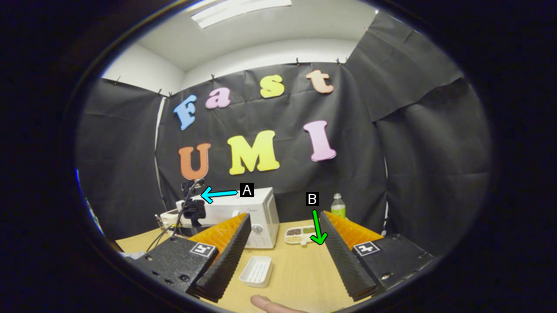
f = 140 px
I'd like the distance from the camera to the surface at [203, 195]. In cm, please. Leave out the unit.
64.4
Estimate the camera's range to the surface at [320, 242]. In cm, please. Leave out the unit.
43.8
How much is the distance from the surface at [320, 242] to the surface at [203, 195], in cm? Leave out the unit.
62.4
